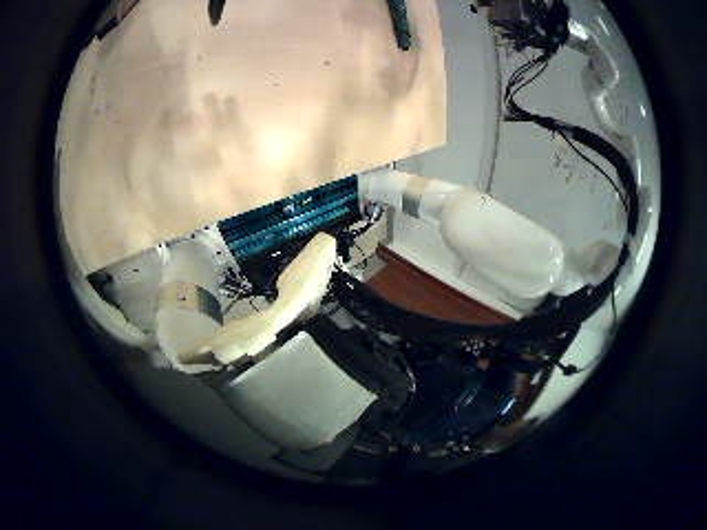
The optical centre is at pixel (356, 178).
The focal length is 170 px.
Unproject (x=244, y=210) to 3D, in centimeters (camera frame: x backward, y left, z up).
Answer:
(-23.0, 17.6, -5.0)

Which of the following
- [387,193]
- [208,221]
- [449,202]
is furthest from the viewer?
[387,193]

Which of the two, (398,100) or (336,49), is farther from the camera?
(398,100)

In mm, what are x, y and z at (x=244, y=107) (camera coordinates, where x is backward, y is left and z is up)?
(-195, 157, 101)

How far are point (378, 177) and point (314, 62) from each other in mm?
288

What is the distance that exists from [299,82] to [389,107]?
0.733 feet

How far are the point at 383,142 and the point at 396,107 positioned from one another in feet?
0.326

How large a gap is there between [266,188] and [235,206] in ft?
0.186

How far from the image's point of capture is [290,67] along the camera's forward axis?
0.218 m

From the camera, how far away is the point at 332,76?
10.50 inches

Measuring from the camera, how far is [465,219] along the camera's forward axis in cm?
22.6

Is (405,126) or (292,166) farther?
(405,126)

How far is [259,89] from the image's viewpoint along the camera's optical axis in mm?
201

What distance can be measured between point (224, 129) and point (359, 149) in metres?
0.249

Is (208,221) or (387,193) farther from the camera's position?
(387,193)

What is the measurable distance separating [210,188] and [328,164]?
0.658ft

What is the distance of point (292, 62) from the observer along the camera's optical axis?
21.8cm

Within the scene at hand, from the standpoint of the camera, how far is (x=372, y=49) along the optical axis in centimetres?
30.2

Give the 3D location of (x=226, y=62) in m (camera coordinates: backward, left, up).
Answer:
(-0.158, 0.176, 0.158)

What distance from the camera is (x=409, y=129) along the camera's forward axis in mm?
451

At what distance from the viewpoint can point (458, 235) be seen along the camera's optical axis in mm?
228

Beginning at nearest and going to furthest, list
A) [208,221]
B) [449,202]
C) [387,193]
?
[208,221], [449,202], [387,193]

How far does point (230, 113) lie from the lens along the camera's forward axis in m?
0.186
